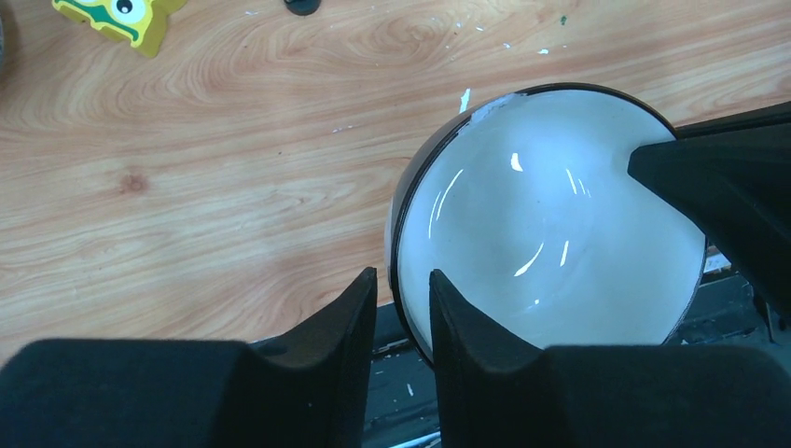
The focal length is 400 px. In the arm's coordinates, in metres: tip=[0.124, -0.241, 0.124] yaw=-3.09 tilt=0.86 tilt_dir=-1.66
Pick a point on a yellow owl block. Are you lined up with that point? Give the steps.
Yellow owl block: at (127, 19)
Going straight down, the gripper lands at: (400, 278)
Gap right in the picture ≈ -0.141 m
Gap up in the picture ≈ 0.129 m
Picture right, in the arm's axes = (cos(yaw), sin(yaw)) = (cos(-3.09), sin(-3.09)) = (-0.999, -0.052)
Picture up, in the arm's axes = (-sin(yaw), cos(yaw)) = (0.052, -0.999)
Move = gap right · picture right + gap up · picture up = -0.141 · (-0.999, -0.052) + 0.129 · (0.052, -0.999) = (0.148, -0.122) m
Goal = tip + move = (0.124, -0.241) + (0.148, -0.122) = (0.272, -0.363) m
Length of the move = √(0.148² + (-0.122)²) = 0.192 m
Lined up (within 0.02 m)? 0.192 ≥ 0.02, so no
